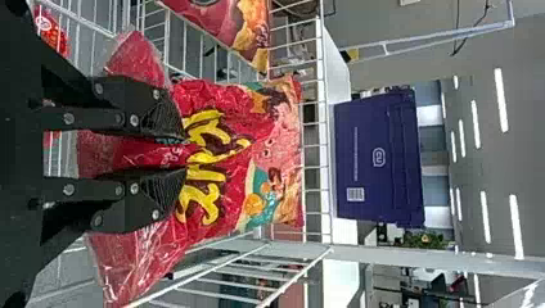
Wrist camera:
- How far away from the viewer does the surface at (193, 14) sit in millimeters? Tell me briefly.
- Looks like 240 millimetres.
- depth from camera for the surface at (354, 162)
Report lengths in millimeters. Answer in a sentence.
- The surface at (354, 162) sits about 1156 millimetres away.
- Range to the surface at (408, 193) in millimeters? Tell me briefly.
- 1025 millimetres.
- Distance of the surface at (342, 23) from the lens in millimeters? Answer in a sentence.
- The depth is 2130 millimetres.
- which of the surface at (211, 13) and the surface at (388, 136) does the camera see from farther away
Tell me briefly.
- The surface at (388, 136).
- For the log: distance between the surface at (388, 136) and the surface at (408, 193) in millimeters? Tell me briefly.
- approx 227 millimetres
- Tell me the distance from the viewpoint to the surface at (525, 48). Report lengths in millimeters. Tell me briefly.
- Estimated at 1902 millimetres.
